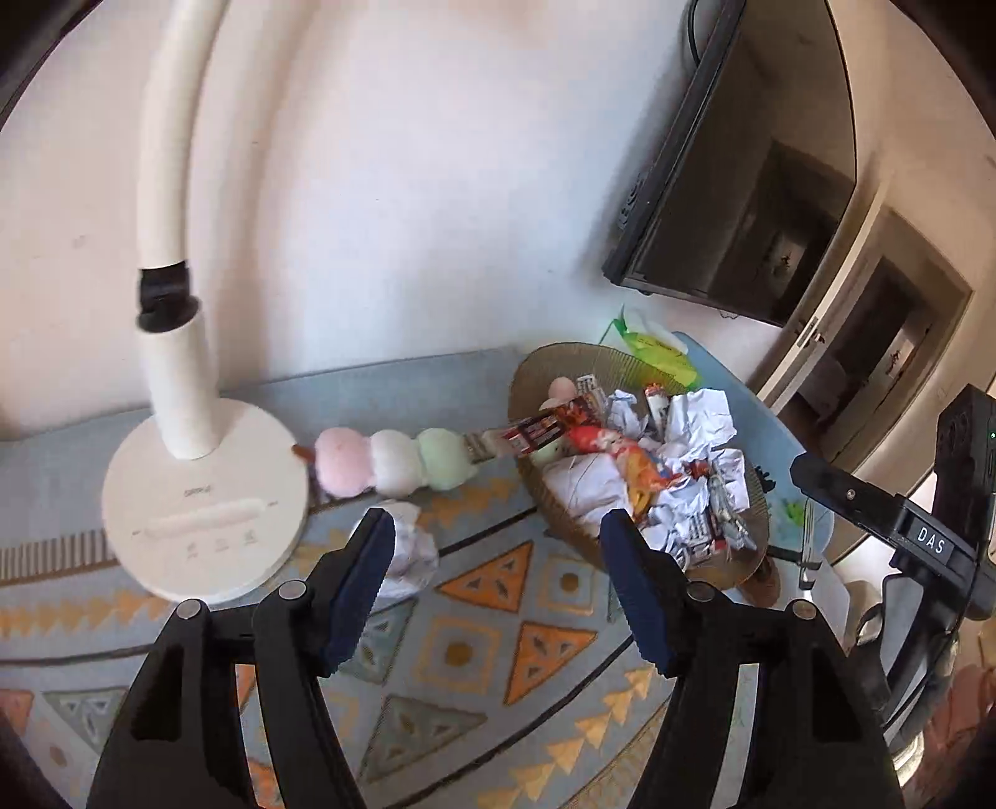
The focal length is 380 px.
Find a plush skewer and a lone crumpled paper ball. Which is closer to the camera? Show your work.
Plush skewer: pixel (389, 461), depth ≈ 24.9 cm
Lone crumpled paper ball: pixel (408, 551), depth ≈ 20.3 cm
Comparison: 20.3 < 24.9
Closer to the camera: lone crumpled paper ball
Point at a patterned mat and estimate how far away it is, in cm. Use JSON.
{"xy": [467, 654], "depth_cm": 19.6}
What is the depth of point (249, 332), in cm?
24.8
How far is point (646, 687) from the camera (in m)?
0.205
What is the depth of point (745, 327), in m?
0.945
